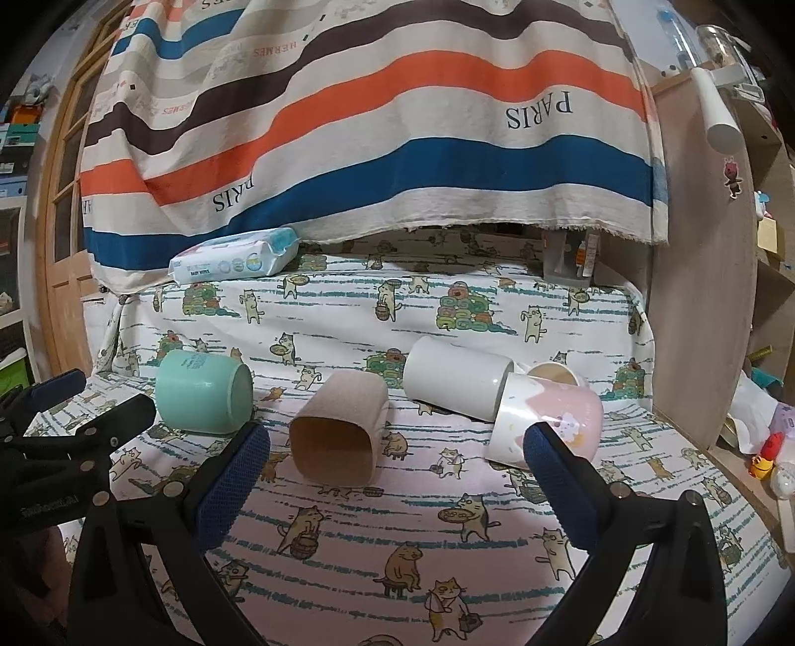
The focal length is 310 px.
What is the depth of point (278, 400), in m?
0.361
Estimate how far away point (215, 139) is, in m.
0.369
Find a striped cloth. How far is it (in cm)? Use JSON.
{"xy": [338, 120], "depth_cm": 34.9}
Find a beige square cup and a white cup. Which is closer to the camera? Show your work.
Beige square cup: pixel (332, 454), depth ≈ 23.5 cm
White cup: pixel (459, 380), depth ≈ 31.8 cm
Comparison: 23.5 < 31.8
Closer: beige square cup
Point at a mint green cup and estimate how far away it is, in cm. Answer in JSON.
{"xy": [202, 393], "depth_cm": 24.6}
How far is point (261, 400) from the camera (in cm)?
36.2
